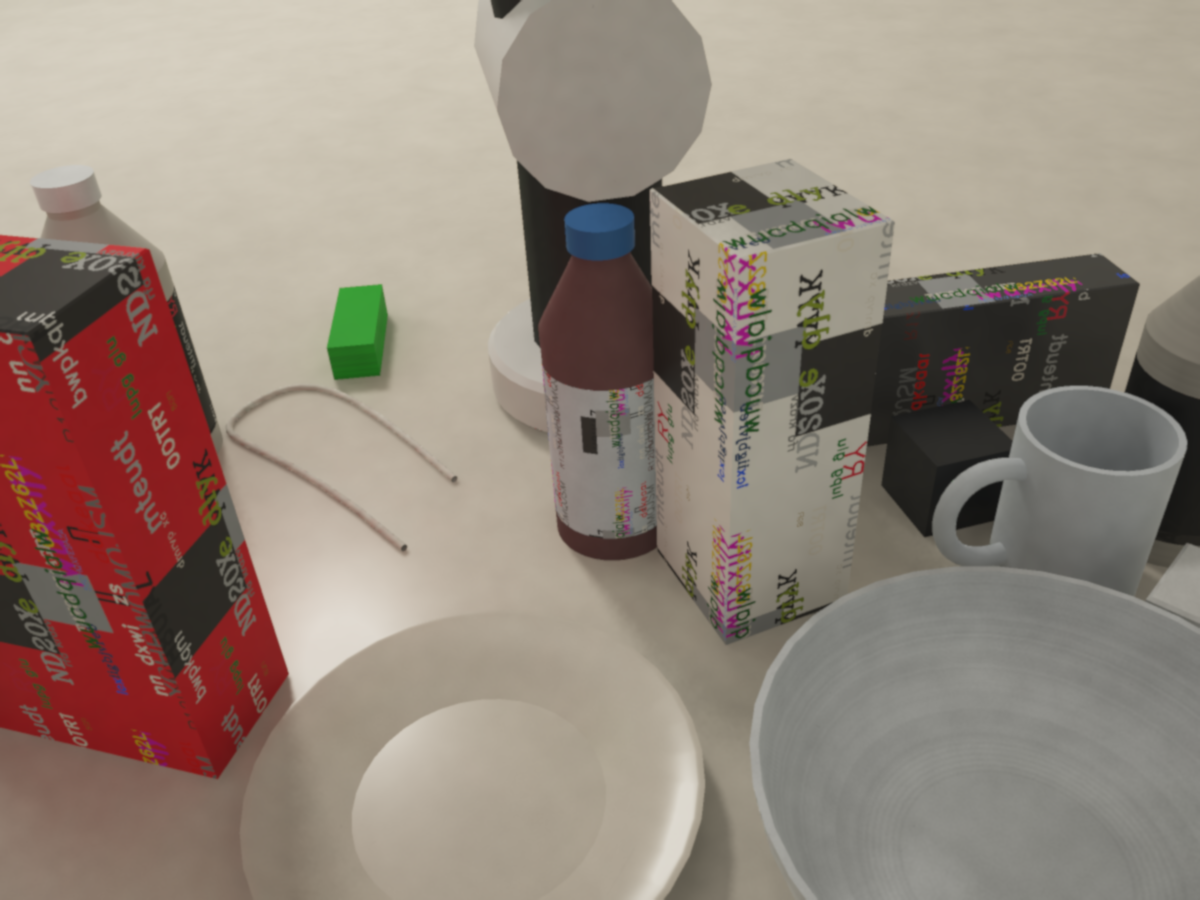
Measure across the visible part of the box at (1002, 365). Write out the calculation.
Physical size ≈ 9.3 cm
Edges: (990, 267), (1010, 425)
Apparent size = sqrt((1010 - 990)^2 + (425 - 267)^2) = 159 px
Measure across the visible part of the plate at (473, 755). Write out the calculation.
Physical size ≈ 17.6 cm
Edges: (259, 755), (701, 755)
Apparent size = 701 - 259 = 442 px
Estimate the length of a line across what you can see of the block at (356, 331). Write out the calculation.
Physical size ≈ 3.5 cm
Edges: (331, 328), (384, 335)
Apparent size = sqrt((384 - 331)^2 + (335 - 328)^2) = 53 px
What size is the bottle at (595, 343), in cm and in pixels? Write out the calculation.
Physical size ≈ 17.7 cm
Edges: (593, 204), (600, 559)
Apparent size = sqrt((600 - 593)^2 + (559 - 204)^2) = 355 px
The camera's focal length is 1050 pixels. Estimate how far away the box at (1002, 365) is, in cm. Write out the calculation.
Depth = focal length * physical size / apparent size = 1050 * 9.3 / 159 = 61.4 cm
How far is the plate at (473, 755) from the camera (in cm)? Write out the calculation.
Depth = focal length * physical size / apparent size = 1050 * 17.6 / 442 = 41.8 cm
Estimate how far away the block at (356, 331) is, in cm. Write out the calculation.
Depth = focal length * physical size / apparent size = 1050 * 3.5 / 53 = 69.3 cm
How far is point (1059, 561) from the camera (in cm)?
46.3
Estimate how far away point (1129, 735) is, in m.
0.41
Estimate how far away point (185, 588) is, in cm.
39.7
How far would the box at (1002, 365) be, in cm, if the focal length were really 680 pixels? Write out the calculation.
Depth = focal length * physical size / apparent size = 680 * 9.3 / 159 = 39.8 cm
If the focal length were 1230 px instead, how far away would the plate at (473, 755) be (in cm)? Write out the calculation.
Depth = focal length * physical size / apparent size = 1230 * 17.6 / 442 = 49.0 cm
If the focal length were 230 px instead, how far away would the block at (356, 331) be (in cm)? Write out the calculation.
Depth = focal length * physical size / apparent size = 230 * 3.5 / 53 = 15.2 cm
